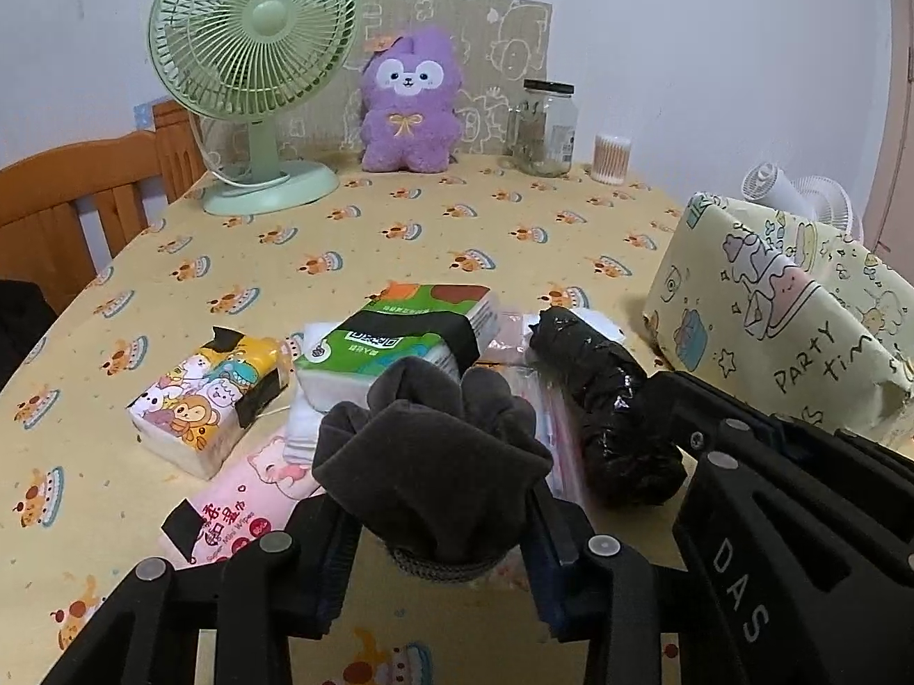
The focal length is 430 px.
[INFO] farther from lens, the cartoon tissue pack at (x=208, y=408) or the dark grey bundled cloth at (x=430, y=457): The cartoon tissue pack.
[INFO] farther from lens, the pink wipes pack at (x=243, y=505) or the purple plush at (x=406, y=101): The purple plush.
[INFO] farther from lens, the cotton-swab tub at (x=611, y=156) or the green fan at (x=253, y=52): The cotton-swab tub.
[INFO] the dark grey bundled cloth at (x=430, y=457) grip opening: 4.7 centimetres.
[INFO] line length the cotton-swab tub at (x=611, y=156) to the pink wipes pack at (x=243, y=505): 62.9 centimetres.
